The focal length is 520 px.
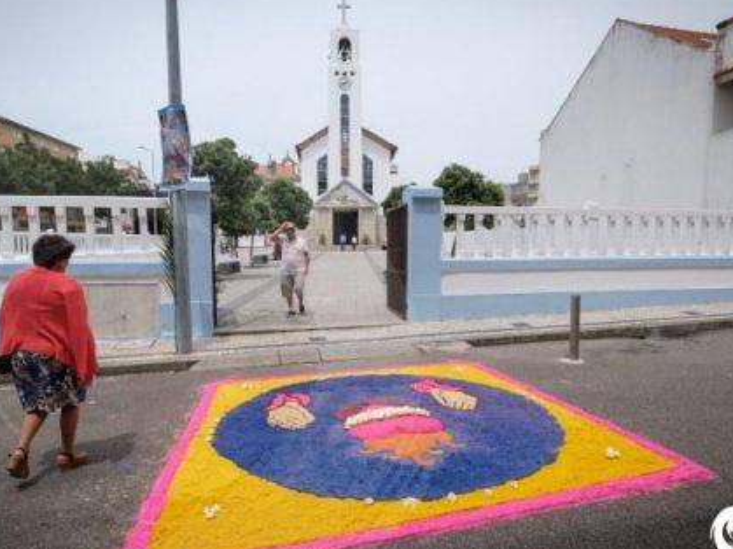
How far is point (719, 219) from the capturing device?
34.9 feet

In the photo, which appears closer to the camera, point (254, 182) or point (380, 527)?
point (380, 527)

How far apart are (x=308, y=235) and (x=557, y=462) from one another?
4944cm

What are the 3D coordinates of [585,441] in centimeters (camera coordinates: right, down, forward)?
(164, 127, 402)

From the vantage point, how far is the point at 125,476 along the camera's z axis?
343 cm

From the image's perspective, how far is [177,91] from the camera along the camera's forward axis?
22.4ft

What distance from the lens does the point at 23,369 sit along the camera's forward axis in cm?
328

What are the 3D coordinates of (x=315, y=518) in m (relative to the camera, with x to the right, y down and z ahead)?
(-0.29, 1.39, 2.87)

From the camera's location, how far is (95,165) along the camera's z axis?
125ft

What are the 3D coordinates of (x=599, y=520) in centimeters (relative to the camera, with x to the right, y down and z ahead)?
(126, 135, 290)

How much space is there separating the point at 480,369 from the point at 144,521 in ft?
14.0

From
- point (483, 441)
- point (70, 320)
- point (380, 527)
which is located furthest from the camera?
point (483, 441)

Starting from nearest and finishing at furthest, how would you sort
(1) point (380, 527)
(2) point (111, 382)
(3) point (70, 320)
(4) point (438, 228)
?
(1) point (380, 527), (3) point (70, 320), (2) point (111, 382), (4) point (438, 228)

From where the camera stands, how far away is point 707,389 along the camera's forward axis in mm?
5462

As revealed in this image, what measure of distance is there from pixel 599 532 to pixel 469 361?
3895 millimetres

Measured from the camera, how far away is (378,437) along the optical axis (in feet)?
13.1

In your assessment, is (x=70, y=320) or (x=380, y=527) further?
(x=70, y=320)

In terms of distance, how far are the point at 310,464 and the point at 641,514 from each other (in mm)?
2010

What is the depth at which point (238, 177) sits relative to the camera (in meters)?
22.4

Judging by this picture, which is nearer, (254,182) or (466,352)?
(466,352)

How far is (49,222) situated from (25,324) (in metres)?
6.11

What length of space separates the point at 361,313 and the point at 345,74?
50.1 meters

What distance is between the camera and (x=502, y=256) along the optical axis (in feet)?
30.7
